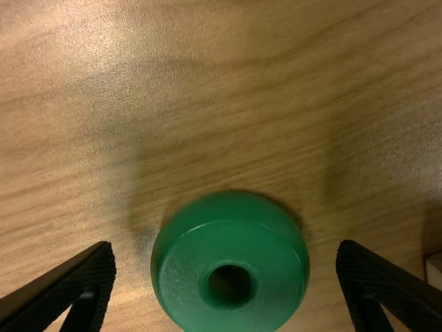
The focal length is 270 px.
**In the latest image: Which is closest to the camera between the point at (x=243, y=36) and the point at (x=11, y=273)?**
The point at (x=243, y=36).

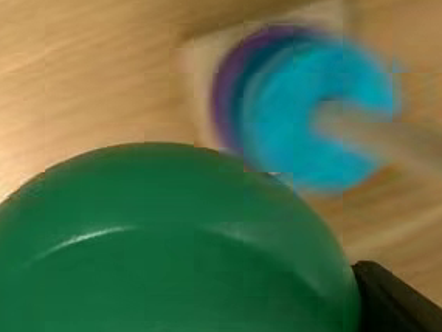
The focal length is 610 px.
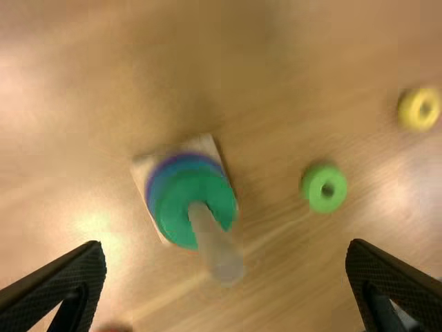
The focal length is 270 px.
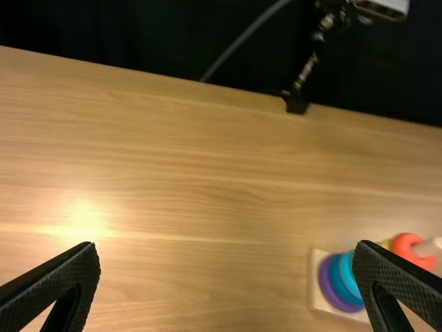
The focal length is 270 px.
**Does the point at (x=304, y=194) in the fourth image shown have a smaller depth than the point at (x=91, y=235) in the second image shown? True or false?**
False.

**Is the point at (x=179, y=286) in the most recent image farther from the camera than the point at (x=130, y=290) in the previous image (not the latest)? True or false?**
True.

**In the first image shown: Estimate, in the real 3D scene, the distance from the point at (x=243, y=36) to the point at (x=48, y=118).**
7.5 cm.

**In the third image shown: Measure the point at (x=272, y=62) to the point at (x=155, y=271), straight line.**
25.7 cm.

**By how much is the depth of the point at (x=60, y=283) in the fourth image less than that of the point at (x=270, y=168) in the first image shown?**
3.6 cm.

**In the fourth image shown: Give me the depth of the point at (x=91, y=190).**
39.1 cm.

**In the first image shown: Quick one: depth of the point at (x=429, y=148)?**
9.9 cm.

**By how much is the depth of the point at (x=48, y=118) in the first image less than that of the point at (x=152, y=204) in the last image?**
30.8 cm.

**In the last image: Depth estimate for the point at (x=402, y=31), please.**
63.1 cm.

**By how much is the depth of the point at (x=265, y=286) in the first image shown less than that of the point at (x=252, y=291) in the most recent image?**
27.6 cm.

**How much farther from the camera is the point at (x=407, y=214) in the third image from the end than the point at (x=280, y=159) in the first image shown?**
25.6 cm.

